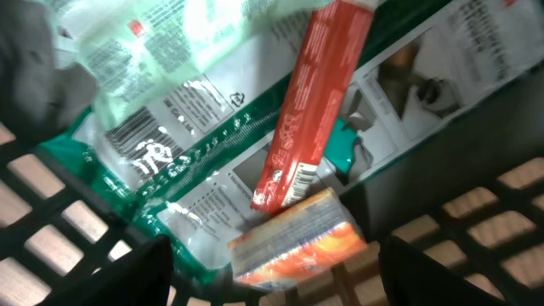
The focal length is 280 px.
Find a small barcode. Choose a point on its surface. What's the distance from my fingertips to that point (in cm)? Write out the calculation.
Where the fingertips would meet: at (271, 250), depth ≈ 9.5 cm
Small barcode: at (140, 140), depth ≈ 15.9 cm
Ahead = object depth - fingertip depth = 15.9 - 9.5 = 6.4 cm
Right of the fingertips ≈ -7.6 cm
Down from the fingertips ≈ -4.1 cm
Total distance = √(ahead² + right² + down²) = √(6.4² + (-7.6)² + (-4.1)²) = 10.7 cm
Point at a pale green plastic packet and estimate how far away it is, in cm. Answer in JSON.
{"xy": [151, 42], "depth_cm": 12.9}
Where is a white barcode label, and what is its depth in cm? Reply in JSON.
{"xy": [304, 173], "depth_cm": 15.7}
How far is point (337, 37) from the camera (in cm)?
13.2
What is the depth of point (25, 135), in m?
0.15
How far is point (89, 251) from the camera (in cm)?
15.1
